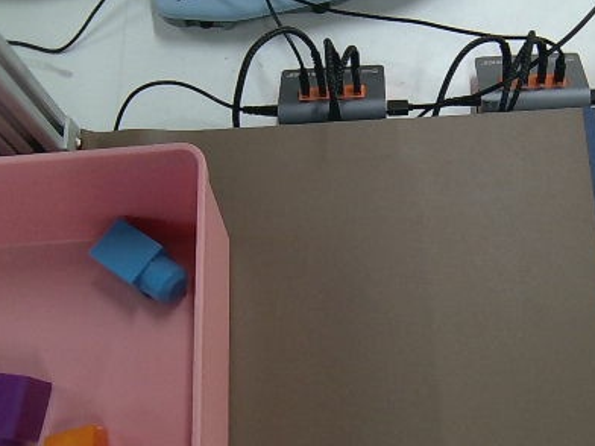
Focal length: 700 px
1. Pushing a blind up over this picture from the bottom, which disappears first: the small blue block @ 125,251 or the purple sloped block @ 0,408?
The purple sloped block.
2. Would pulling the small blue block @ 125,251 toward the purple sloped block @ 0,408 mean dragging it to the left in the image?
Yes.
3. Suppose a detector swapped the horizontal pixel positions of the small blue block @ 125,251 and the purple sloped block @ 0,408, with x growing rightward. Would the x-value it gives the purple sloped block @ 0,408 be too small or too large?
Too large.
